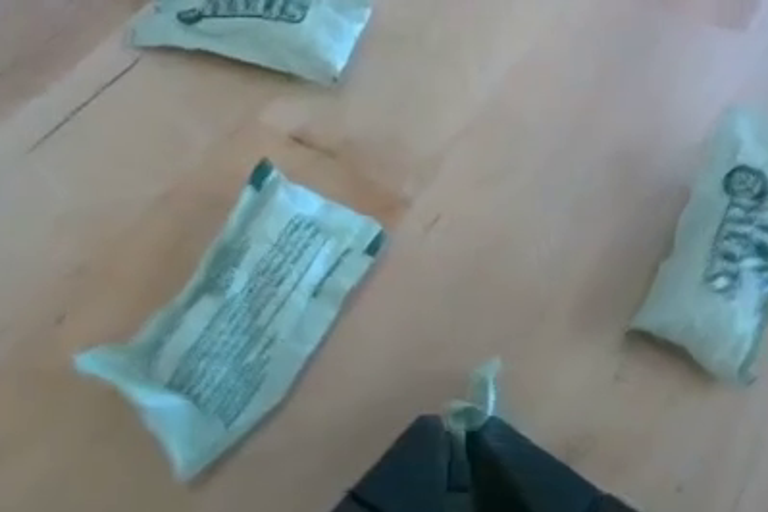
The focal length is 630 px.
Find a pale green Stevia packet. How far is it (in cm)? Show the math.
Pixel: (293, 37)
Edges: (133, 42), (355, 42)
Size in pixels = 355 - 133 = 222 px
True size ≈ 5.4 cm
Depth = focal length × true size / size in pixels = 630 × 5.4 / 222 = 15.3 cm
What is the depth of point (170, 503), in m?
0.105
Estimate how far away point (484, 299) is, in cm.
12.4
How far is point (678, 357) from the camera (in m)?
0.121
